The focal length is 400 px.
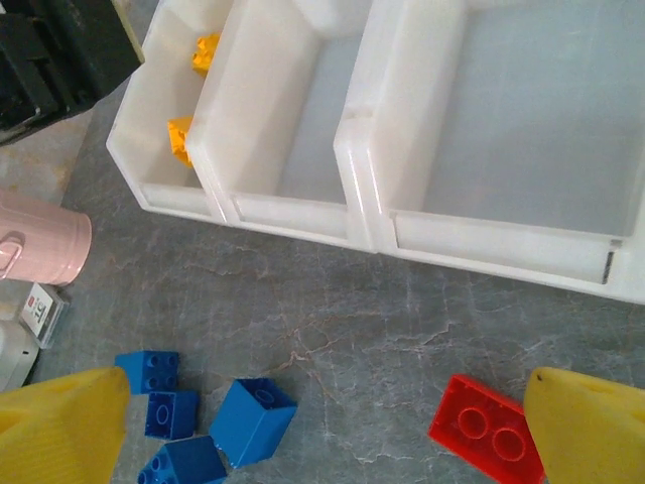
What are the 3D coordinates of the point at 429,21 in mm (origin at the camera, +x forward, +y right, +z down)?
(208, 55, -116)

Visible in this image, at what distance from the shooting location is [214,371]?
29.9 centimetres

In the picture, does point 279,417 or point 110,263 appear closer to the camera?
point 279,417

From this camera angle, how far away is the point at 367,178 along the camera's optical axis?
189mm

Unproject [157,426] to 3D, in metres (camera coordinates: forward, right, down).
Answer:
(0.284, -0.123, 0.136)

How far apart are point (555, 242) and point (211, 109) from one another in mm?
209

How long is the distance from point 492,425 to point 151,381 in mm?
243

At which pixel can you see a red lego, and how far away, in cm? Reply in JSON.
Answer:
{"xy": [484, 429], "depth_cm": 17.5}

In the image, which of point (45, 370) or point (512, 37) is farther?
point (45, 370)

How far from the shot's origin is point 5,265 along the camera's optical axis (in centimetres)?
39.9

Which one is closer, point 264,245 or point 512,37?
point 512,37

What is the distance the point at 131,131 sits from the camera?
328 mm

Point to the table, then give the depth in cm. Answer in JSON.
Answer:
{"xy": [333, 314], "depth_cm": 25.6}

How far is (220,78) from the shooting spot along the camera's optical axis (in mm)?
255

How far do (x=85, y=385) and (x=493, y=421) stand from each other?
164mm

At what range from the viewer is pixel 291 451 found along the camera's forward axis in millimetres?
246

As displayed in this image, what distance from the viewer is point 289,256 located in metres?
0.288

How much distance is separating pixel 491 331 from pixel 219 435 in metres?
0.171

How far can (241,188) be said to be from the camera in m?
0.277
